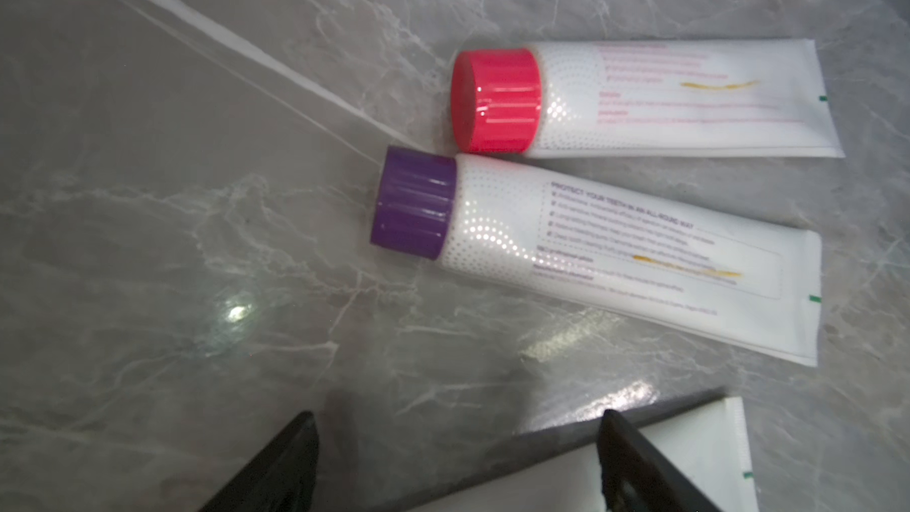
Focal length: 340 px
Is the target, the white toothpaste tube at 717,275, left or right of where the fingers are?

right

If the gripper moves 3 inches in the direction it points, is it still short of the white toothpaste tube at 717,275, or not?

nope

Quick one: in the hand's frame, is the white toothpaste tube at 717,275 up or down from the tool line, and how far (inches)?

1.1 up

